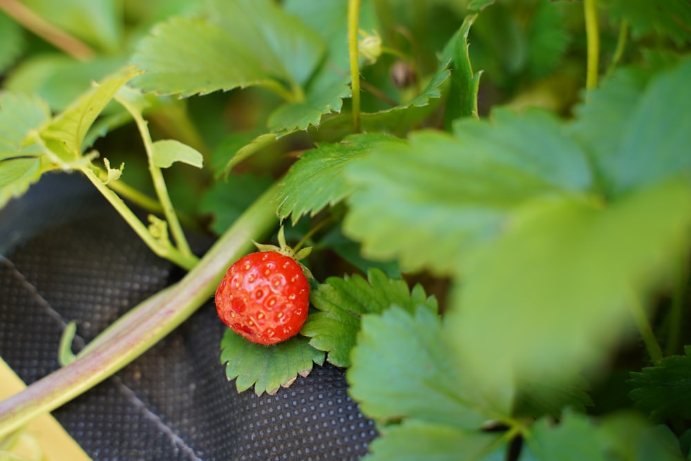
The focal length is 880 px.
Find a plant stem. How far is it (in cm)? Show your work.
Position in the image: (159, 182)
Endpoints: (123, 99), (186, 256)
Apparent span = sqrt((186 - 123)^2 + (256 - 99)^2) = 169 px
Actual span ≈ 4.2 cm
Depth = focal length * actual span / apparent span = 880 * 4.2 / 169 = 21.9 cm
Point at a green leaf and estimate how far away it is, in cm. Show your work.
Position in the image: (457, 187)
Endpoints: (343, 229), (573, 142)
Apparent span = sqrt((573 - 343)^2 + (229 - 142)^2) = 246 px
Actual span ≈ 4.4 cm
Depth = focal length * actual span / apparent span = 880 * 4.4 / 246 = 15.7 cm
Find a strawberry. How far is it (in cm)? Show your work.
Position in the image: (265, 294)
Endpoints: (244, 336), (282, 229)
Apparent span = sqrt((282 - 244)^2 + (336 - 229)^2) = 114 px
Actual span ≈ 2.6 cm
Depth = focal length * actual span / apparent span = 880 * 2.6 / 114 = 20.1 cm
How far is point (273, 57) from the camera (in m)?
0.26
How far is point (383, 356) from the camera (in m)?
0.18
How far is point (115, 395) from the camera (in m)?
0.22
